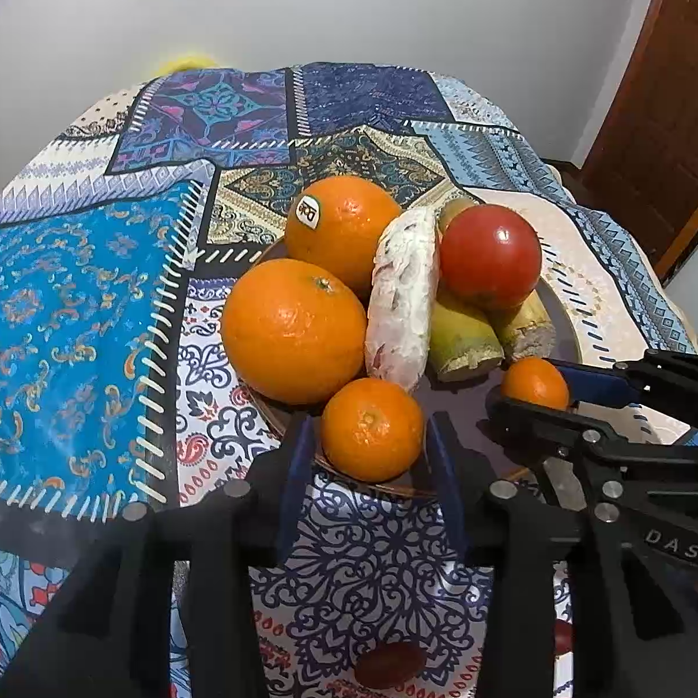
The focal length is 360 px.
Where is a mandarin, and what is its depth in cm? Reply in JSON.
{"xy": [292, 325], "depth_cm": 12.5}
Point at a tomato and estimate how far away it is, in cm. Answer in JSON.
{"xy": [491, 250], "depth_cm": 14.1}
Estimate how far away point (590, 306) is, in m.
0.236
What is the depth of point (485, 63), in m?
1.127
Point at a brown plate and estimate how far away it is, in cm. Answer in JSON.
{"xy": [462, 398], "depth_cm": 17.3}
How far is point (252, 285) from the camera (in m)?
0.128
